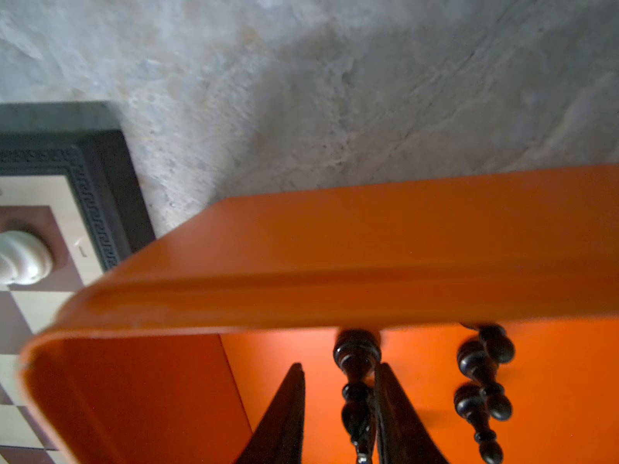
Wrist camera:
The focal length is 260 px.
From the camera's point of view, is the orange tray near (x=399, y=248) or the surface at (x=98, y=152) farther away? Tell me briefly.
The surface at (x=98, y=152) lies farther out.

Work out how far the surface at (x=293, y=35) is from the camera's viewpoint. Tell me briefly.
Depth: 7.5 centimeters.

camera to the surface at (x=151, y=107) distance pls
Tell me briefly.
It's about 9.1 centimeters away.

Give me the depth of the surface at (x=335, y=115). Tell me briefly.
It's about 8.1 centimeters away.

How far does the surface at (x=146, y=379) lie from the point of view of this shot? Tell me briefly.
8.1 centimeters.

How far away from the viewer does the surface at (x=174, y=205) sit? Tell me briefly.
Estimated at 10.3 centimeters.

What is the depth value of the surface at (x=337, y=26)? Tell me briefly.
The camera is 7.2 centimeters from the surface at (x=337, y=26).

